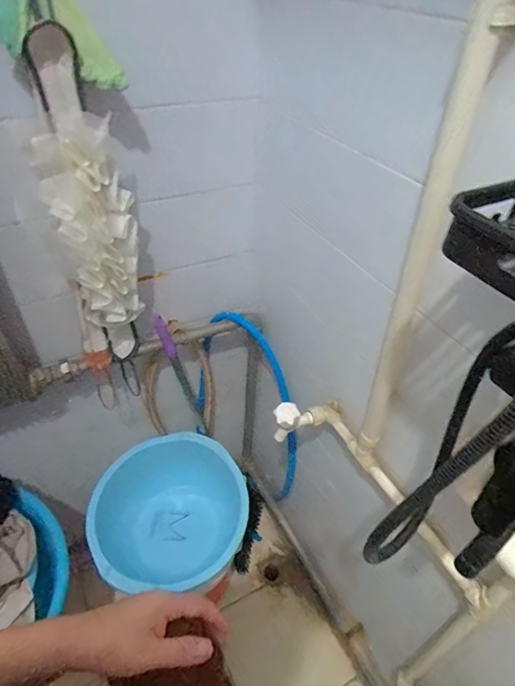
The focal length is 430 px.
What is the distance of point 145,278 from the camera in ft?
2.841

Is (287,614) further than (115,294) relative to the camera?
Yes

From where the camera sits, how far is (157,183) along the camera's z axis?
786 millimetres

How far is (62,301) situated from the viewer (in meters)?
0.792

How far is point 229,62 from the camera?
0.787 metres

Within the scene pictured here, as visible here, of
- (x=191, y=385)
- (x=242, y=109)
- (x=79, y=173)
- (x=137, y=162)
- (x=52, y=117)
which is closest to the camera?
(x=52, y=117)

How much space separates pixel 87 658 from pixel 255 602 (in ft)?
3.343

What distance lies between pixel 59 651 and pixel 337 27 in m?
1.072

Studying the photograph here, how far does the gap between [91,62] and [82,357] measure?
48.8 centimetres

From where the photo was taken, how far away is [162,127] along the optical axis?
2.402 feet

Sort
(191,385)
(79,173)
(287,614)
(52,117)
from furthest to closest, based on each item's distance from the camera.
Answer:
(287,614), (191,385), (79,173), (52,117)

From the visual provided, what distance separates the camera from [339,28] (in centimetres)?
87.1

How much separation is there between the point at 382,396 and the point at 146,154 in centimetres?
55.5

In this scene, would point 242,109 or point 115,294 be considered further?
point 242,109

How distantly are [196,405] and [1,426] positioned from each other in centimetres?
44.4

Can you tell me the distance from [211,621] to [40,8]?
74.1 centimetres

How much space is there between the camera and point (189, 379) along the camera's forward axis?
3.527 ft

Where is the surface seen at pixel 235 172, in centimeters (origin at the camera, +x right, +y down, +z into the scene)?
(-4.5, -35.4, 90.2)

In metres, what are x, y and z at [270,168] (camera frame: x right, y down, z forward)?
(0.028, -0.375, 0.933)

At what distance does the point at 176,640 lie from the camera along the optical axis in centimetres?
38.4

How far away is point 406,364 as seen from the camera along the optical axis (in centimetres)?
60.9

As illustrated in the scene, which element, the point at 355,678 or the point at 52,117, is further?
the point at 355,678

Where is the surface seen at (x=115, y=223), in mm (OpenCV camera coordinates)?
(-221, -186, 678)
